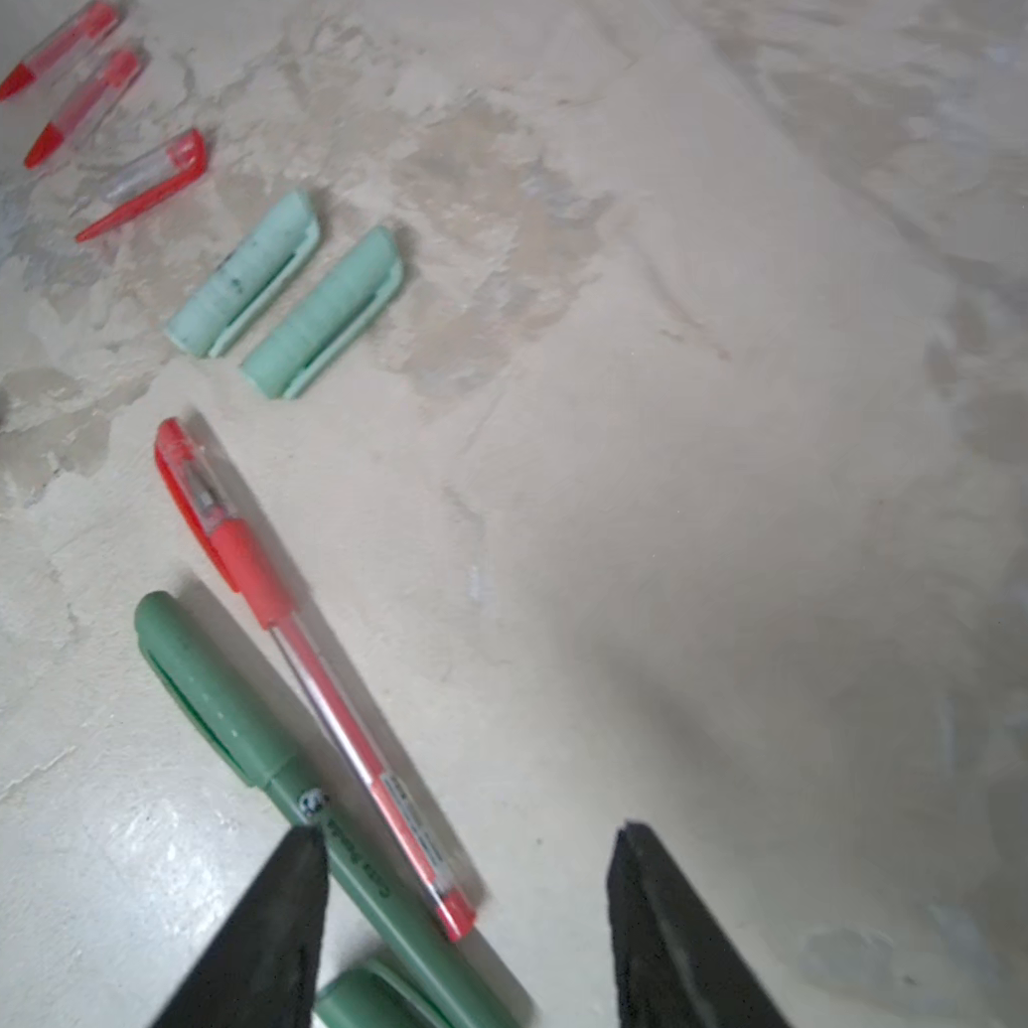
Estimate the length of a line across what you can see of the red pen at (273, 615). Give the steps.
Real size ≈ 14.8 cm
Edges: (159, 429), (466, 932)
Size in the image = √((466 − 159)² + (932 − 429)²) = 589 px
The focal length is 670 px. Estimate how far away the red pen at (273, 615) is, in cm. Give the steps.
Depth = focal length × real size ÷ size in the image = 670 × 14.8 ÷ 589 = 16.8 cm
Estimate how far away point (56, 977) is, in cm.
17.5
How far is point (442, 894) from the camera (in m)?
0.159
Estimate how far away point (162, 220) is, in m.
0.224
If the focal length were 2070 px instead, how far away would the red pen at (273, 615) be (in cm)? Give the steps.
Depth = focal length × real size ÷ size in the image = 2070 × 14.8 ÷ 589 = 52.0 cm
